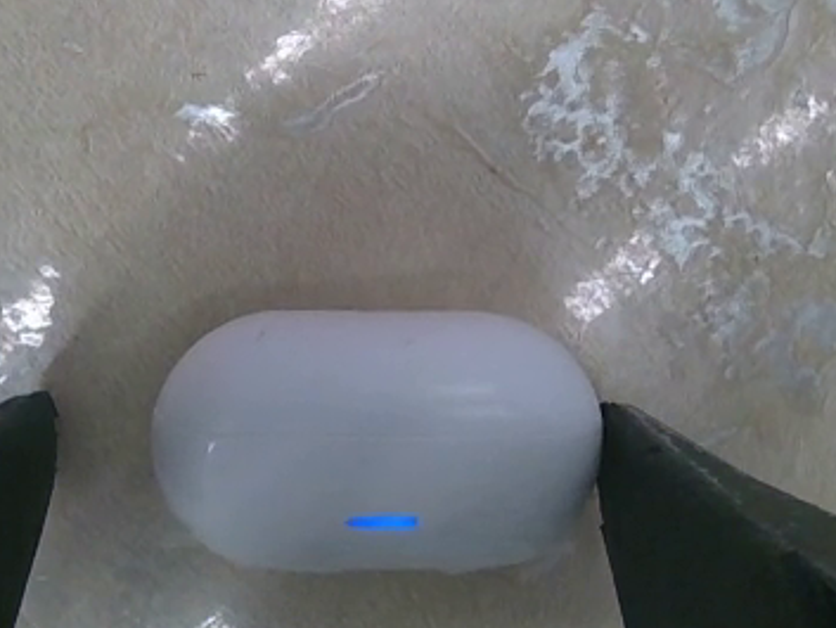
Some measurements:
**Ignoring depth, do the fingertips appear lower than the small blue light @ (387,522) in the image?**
No.

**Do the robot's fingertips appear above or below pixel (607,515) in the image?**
In the image, the robot's fingertips are above pixel (607,515).

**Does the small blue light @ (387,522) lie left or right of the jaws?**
My answer: right.

